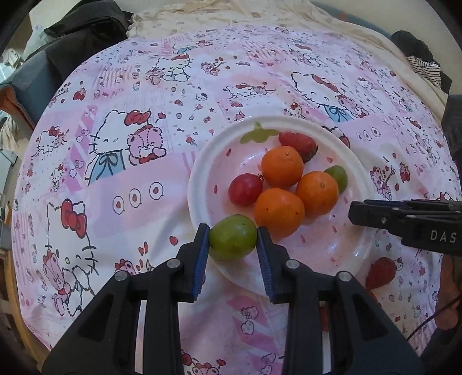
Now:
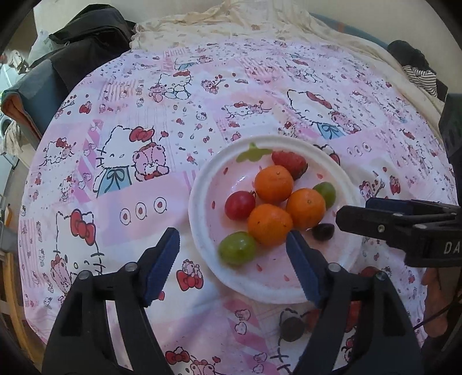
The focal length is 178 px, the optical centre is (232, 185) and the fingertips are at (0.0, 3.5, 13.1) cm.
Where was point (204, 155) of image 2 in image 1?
[205, 136]
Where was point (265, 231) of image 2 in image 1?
[275, 218]
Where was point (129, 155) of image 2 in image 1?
[123, 139]
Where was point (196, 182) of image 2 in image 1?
[196, 164]
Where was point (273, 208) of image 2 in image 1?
[282, 193]
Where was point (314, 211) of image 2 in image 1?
[327, 196]
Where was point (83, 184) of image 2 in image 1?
[74, 172]
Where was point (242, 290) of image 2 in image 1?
[248, 285]
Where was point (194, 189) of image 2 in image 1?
[194, 172]
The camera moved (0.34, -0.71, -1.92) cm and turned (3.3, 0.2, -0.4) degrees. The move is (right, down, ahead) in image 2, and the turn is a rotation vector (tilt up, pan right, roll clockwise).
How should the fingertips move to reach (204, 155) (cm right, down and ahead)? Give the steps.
In image 1: (205, 136)
Lens distortion: small
Corrected for the turn = (205, 136) rotated by (-3.3, -0.2, 0.4) degrees = (205, 147)
Disparity in y = 147 - 155 = -8 px, too small to triangulate
Estimated depth ≈ 21.2 cm
Right of the camera = (x - centre x) * depth / focal length = (204 - 232) * 21.2 / 178 = -3.3 cm
Down from the camera = (y - centre y) * depth / focal length = (155 - 185) * 21.2 / 178 = -3.6 cm
Offset = (right, down, depth) - fingertips = (-3.3, -3.6, 21.2) - (0.0, 3.5, 13.1) = (-3.3, -7.1, 8.1) cm
Between the fingers? no
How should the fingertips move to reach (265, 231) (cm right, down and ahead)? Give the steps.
In image 1: (275, 218)
Lens distortion: small
Corrected for the turn = (275, 218) rotated by (-3.3, -0.2, 0.4) degrees = (275, 229)
Disparity in x = 275 - 265 = 10 px
Pixels from centre = 275 - 232 = 43 px
Depth = (focal length * move right - pixels from centre * move ahead) / disparity = (178 * 0.34 - 43 * (-1.92)) / 10 = (60.52 - (-82.56)) / 10 = 143.08 / 10 = 14.3 cm
Right of the camera ≈ 2.8 cm
Down from the camera ≈ 3.8 cm
Offset = (right, down, depth) - fingertips = (2.8, 3.8, 14.3) - (0.0, 3.5, 13.1) = (2.8, 0.3, 1.2) cm
Between the fingers? maybe
